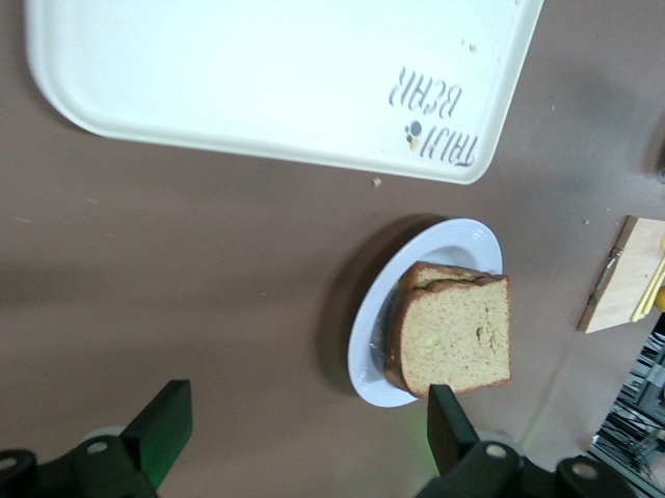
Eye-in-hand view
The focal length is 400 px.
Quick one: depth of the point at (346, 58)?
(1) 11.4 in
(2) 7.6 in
(1) 11.4 in
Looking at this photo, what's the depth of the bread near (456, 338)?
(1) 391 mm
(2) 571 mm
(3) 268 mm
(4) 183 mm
(1) 391 mm
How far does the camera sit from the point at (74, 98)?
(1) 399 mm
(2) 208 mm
(2) 208 mm
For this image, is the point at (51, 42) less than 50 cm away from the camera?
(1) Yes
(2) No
(1) Yes
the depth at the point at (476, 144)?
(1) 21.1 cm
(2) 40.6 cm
(2) 40.6 cm
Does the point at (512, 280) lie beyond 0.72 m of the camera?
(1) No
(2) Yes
(1) No
